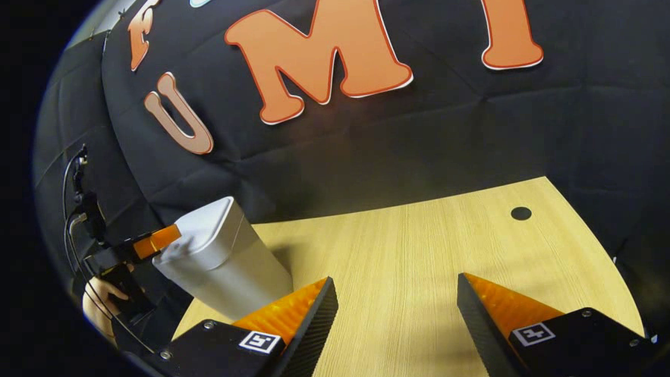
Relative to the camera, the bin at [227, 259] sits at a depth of 15.6 inches.
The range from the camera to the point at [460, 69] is 15.3 inches.
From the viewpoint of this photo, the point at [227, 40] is 16.9 inches away.
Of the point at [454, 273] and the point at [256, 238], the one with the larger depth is the point at [256, 238].
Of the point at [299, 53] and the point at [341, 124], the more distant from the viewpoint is the point at [341, 124].
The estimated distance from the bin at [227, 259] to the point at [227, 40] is 20.8 inches.
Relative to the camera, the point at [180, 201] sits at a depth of 35.0 inches.
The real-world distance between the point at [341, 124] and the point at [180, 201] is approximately 31.6 inches.
